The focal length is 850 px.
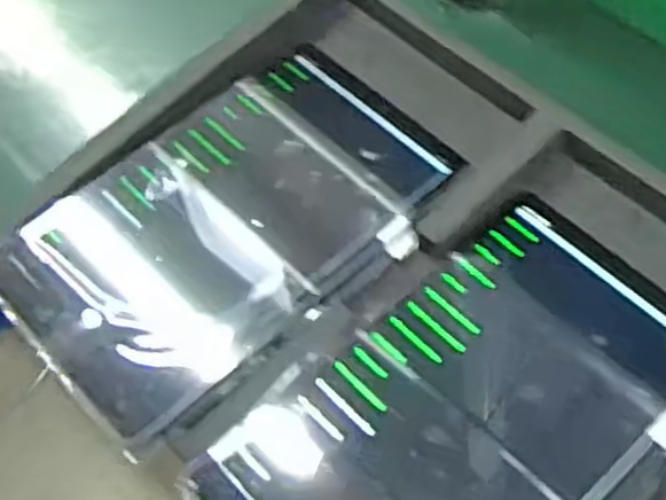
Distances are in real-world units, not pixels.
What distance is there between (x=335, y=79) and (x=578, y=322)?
0.772 feet

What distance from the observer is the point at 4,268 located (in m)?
0.538

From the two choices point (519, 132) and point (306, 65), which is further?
point (306, 65)

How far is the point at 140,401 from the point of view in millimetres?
481

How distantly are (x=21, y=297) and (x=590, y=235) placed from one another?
0.328m

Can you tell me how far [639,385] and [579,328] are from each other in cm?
4.6

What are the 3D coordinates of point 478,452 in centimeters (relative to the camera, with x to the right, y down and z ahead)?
(7.3, 10.2, 42.1)

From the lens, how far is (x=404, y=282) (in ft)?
1.602

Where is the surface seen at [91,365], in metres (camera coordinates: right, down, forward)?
(-0.128, 0.064, 0.493)

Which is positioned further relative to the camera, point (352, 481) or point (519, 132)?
point (519, 132)

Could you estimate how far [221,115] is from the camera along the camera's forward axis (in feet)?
1.886

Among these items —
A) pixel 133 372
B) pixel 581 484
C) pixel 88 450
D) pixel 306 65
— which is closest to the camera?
pixel 581 484

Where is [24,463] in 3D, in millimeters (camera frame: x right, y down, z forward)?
(-482, 345, 1454)

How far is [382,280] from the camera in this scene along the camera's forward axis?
493mm

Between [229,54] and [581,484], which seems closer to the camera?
[581,484]

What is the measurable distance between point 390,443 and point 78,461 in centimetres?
111.3

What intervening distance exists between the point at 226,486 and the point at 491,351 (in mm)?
152

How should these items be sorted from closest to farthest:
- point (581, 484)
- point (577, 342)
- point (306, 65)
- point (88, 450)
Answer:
point (581, 484)
point (577, 342)
point (306, 65)
point (88, 450)

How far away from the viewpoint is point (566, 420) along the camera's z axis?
16.61 inches

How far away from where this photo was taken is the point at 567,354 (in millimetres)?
441

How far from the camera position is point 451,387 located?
1.454ft

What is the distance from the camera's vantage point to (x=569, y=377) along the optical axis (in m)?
0.434

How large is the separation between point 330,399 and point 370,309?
0.191ft
